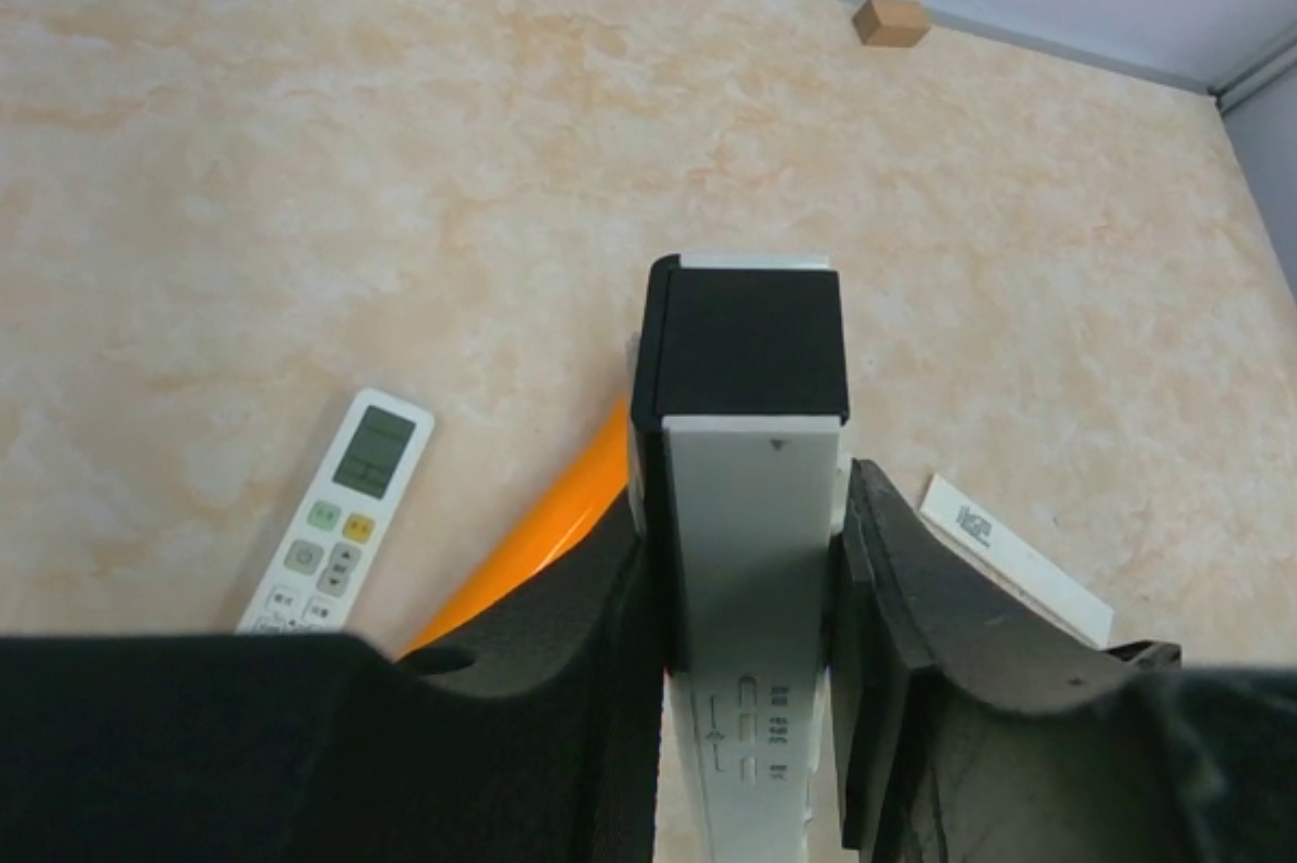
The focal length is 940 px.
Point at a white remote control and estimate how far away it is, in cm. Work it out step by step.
Pixel: (337, 532)
Opposite edges: (301, 505), (378, 544)
Span in pixels = √((378 − 301)² + (544 − 505)²) = 86 px
Actual span ≈ 3.4 cm
Depth = focal length × actual span ÷ span in pixels = 940 × 3.4 ÷ 86 = 37.2 cm
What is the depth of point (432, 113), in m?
0.498
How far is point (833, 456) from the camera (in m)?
0.101
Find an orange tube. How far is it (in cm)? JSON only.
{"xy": [521, 545], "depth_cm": 40.2}
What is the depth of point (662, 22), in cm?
60.4
